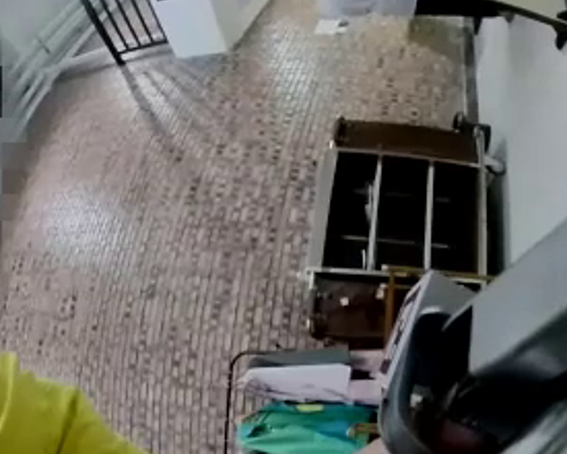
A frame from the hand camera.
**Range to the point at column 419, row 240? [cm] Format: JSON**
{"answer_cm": 185.6}

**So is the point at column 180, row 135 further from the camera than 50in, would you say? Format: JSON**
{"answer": true}

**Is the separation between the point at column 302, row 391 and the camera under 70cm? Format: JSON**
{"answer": false}

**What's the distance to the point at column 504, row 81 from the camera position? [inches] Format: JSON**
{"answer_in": 73.1}

